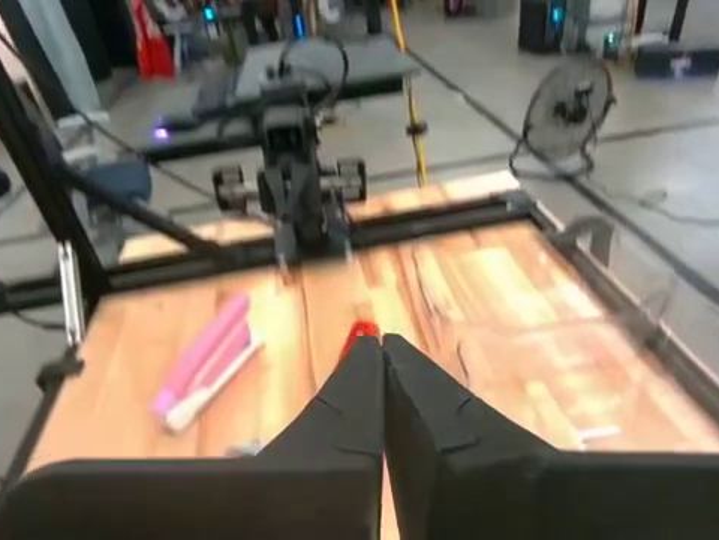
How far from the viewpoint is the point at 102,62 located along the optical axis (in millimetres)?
5137

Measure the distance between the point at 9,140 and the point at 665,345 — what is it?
0.843 meters

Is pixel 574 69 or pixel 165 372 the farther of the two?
pixel 574 69

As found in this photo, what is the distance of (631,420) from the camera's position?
1.637ft

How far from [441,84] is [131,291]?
13.665 feet

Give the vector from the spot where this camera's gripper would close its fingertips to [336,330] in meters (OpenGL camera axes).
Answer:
(-0.037, -0.062, -0.545)

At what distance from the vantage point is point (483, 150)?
3136 millimetres

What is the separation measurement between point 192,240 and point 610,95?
2648 mm

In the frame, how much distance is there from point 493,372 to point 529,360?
0.151 ft

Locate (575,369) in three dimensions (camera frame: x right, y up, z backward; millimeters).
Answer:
(244, -113, -559)

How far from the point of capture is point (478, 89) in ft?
13.547

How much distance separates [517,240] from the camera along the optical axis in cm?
78.3

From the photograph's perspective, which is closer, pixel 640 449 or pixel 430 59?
pixel 640 449

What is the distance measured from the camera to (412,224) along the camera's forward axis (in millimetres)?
832

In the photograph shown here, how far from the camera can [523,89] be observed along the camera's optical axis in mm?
3983

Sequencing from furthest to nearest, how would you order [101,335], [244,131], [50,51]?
[50,51] > [244,131] > [101,335]

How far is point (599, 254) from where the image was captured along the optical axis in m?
0.696

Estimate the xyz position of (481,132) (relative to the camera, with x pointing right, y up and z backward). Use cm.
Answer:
(83.5, 94.3, -339.1)

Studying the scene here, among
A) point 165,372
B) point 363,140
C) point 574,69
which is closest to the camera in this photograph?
point 165,372

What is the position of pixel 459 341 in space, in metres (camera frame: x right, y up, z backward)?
(0.124, -0.089, -0.615)

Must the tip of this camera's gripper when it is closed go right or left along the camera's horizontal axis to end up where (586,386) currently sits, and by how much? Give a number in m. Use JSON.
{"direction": "right", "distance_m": 0.242}

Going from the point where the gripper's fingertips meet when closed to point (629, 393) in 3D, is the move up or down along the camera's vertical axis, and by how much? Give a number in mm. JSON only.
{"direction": "down", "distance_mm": 112}

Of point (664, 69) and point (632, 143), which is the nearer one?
point (632, 143)

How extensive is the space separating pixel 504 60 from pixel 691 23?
1849mm

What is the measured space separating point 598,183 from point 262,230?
2.290 meters

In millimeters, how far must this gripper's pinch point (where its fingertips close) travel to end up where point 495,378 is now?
486

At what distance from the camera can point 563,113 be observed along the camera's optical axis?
2672 millimetres
